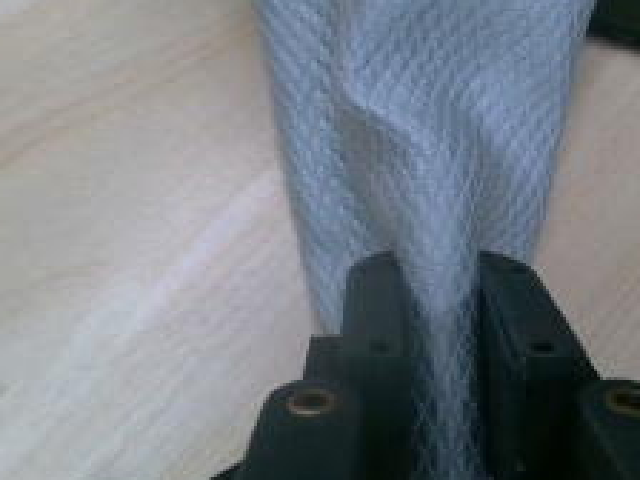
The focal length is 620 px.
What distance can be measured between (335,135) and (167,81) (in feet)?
0.162

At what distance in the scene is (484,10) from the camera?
0.100 meters

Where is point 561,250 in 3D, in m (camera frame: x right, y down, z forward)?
(0.052, 0.002, 0.129)

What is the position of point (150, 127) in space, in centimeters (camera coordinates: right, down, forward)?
(-3.4, -2.3, 13.0)

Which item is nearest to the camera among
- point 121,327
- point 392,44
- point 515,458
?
point 515,458

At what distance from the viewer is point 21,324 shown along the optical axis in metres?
0.117

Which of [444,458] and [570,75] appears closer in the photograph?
[444,458]

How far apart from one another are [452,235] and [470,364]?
19mm

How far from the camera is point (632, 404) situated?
0.214 feet

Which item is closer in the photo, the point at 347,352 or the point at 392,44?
the point at 347,352

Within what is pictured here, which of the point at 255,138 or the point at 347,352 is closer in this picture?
the point at 347,352

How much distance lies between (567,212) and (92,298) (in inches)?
3.86

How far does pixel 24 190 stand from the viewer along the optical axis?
12.5 cm

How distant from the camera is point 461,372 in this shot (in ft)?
0.283

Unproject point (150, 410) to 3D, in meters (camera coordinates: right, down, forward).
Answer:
(-0.030, 0.031, 0.114)

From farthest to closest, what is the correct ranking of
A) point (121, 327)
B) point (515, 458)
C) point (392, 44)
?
point (121, 327)
point (392, 44)
point (515, 458)

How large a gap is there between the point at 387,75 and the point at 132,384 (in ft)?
0.231

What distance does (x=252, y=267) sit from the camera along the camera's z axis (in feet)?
0.403

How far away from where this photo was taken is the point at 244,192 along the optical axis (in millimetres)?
127

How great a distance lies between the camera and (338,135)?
10.0 centimetres

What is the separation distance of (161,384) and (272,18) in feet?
0.220

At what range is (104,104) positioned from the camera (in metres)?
0.131

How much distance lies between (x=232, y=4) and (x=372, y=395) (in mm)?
100
